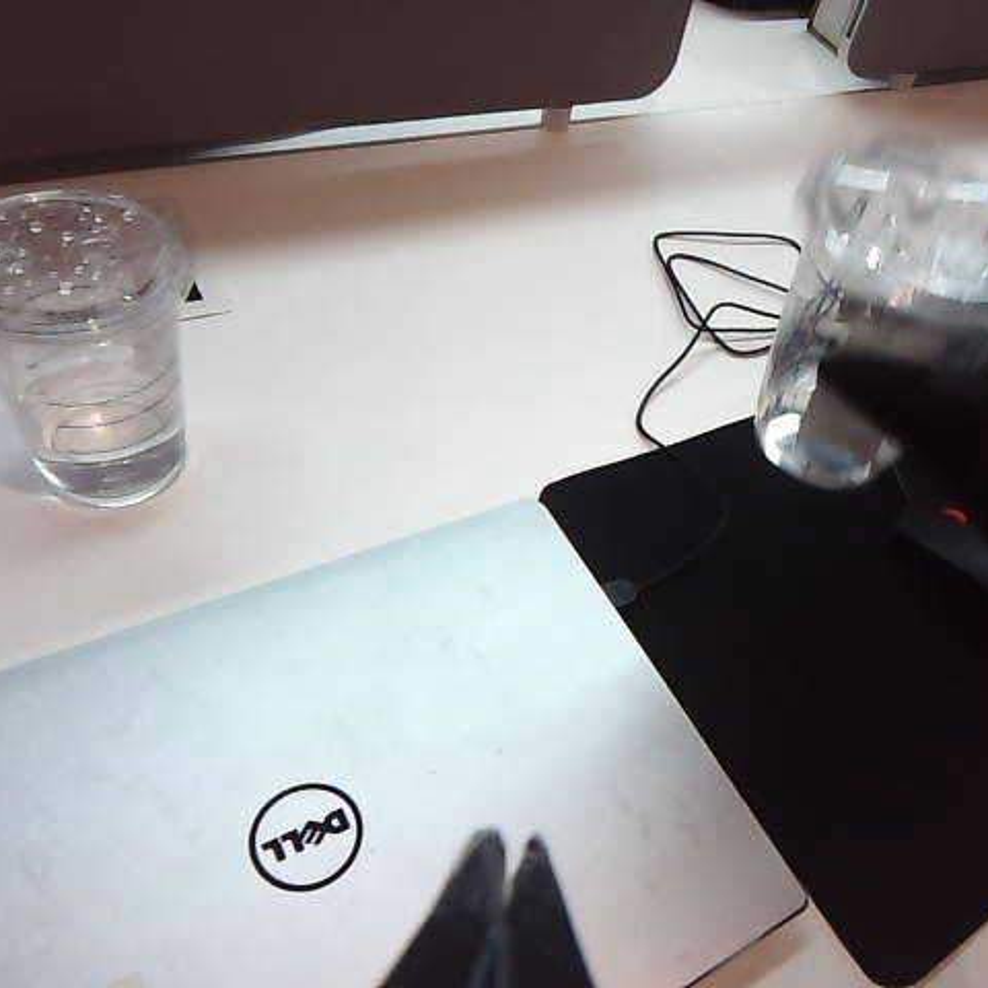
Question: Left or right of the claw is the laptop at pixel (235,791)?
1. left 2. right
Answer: 1. left

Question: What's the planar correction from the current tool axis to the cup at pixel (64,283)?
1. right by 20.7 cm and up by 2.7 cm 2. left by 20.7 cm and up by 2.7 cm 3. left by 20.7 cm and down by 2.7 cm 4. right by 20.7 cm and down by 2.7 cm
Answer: 3. left by 20.7 cm and down by 2.7 cm

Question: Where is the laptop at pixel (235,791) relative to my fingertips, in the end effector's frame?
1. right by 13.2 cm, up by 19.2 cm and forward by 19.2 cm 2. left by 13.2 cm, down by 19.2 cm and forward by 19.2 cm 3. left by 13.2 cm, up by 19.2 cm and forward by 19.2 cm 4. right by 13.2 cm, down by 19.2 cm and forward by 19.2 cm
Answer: 2. left by 13.2 cm, down by 19.2 cm and forward by 19.2 cm

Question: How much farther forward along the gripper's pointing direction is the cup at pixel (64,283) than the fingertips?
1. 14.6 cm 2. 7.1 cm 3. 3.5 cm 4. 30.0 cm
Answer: 4. 30.0 cm

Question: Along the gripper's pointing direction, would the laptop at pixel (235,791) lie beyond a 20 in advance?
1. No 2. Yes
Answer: 1. No

